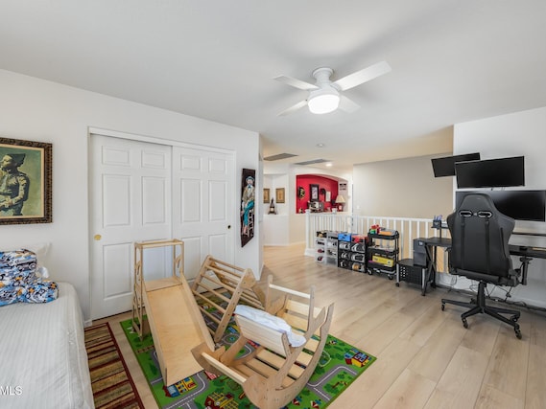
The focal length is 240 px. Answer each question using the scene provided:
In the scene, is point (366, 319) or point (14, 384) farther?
point (366, 319)

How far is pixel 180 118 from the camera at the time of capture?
9.90 ft

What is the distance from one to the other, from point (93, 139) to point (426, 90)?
3.46 m

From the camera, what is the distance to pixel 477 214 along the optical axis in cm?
248

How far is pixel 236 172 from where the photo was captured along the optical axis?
3.64 metres

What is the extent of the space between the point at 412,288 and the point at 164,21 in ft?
13.9

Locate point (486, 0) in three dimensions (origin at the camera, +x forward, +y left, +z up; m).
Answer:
(1.39, -1.17, 1.13)

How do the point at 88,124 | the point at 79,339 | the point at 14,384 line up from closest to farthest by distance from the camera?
1. the point at 14,384
2. the point at 79,339
3. the point at 88,124

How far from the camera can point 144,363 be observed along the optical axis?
1.85 m

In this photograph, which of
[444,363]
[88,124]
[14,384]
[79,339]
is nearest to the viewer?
[14,384]

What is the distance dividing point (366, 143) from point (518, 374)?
144 inches

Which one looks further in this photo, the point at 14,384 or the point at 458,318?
the point at 458,318

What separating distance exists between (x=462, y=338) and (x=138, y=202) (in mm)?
3646

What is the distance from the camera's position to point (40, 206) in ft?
6.85

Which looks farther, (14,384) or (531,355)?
(531,355)

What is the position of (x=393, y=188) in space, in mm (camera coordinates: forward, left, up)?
(7179, -3495, 476)

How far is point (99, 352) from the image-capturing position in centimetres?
194

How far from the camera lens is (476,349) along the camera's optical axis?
2194mm

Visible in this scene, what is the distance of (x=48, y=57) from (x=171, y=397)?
8.82 ft

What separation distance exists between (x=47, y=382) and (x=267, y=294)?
1473 mm

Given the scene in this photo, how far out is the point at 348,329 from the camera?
2.46 meters

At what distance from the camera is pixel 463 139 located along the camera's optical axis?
349cm

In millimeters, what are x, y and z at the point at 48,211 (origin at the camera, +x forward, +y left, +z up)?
(2120, 2099, -62)
